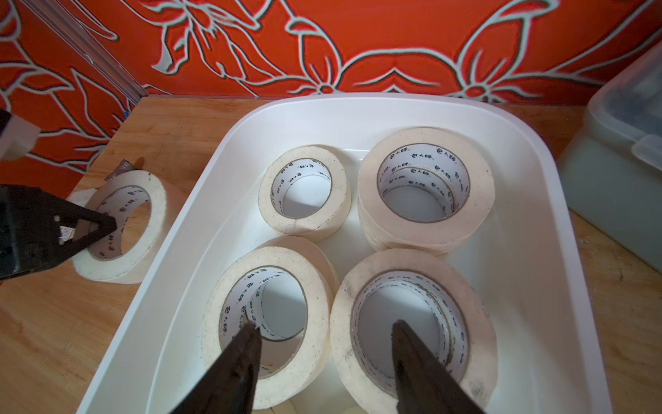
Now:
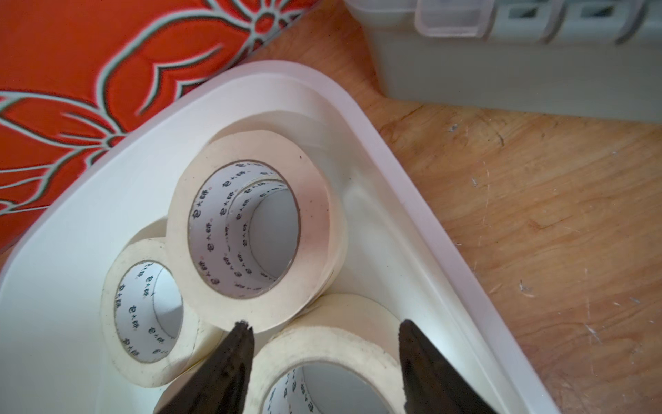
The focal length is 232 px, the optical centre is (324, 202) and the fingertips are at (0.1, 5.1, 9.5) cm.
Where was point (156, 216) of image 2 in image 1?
[335, 144]
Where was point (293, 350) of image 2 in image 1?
[417, 262]
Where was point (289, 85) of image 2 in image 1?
[509, 131]
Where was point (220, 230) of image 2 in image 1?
[384, 178]
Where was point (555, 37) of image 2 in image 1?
out of view
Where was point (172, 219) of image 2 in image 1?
[376, 149]
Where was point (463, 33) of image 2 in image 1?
out of view
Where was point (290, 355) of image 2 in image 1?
[413, 263]
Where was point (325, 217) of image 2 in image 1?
[484, 210]
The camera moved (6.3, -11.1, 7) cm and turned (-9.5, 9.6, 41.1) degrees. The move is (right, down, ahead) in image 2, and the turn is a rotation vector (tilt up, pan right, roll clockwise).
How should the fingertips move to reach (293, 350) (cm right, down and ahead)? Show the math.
Same point in image 1: (417, 262)
Lens distortion: small
Without the rotation = (417, 262) rotated by (9.5, -9.6, -41.1) degrees = (379, 165)
Parallax in y = 165 − 350 = -185 px
Pixels from centre = 165 − 202 = -37 px
Depth = (focal length × move down − pixels from centre × move ahead) ÷ parallax = (232 × (-11.1) − (-37) × 7) ÷ (-185) = (-2575.2 − (-259)) ÷ (-185) = -2316.2 ÷ (-185) = 12.5 cm
Right of the camera ≈ -1.6 cm
Down from the camera ≈ 7.4 cm
Offset = (right, down, depth) − fingertips = (-1.6, 7.4, 12.5) − (0.1, 5.1, 9.5) = (-1.7, 2.3, 3.0) cm
Would closing now pinch that exact spot? no
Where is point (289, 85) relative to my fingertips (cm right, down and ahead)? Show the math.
Same point in image 1: (509, 131)
Lens distortion: small
Without the rotation = (509, 131) rotated by (9.5, -9.6, -41.1) degrees = (368, 2)
Parallax in y = 2 − 85 = -83 px
Pixels from centre = 2 − 202 = -200 px
Depth = (focal length × move down − pixels from centre × move ahead) ÷ parallax = (232 × (-11.1) − (-200) × 7) ÷ (-83) = (-2575.2 − (-1400)) ÷ (-83) = -1175.2 ÷ (-83) = 14.2 cm
Right of the camera ≈ -2.1 cm
Down from the camera ≈ -6.7 cm
Offset = (right, down, depth) − fingertips = (-2.1, -6.7, 14.2) − (0.1, 5.1, 9.5) = (-2.2, -11.8, 4.7) cm
Would closing now pinch that exact spot? no
